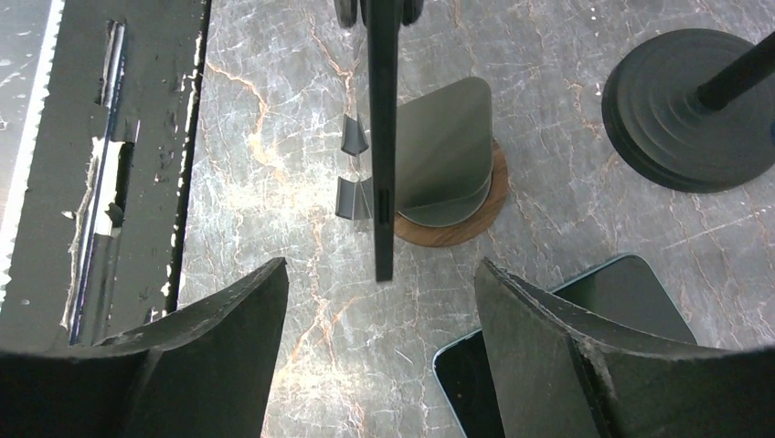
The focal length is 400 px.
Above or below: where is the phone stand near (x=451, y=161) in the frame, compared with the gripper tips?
Above.
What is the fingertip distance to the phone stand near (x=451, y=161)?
8.1 cm.
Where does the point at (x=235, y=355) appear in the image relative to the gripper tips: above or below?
Below.
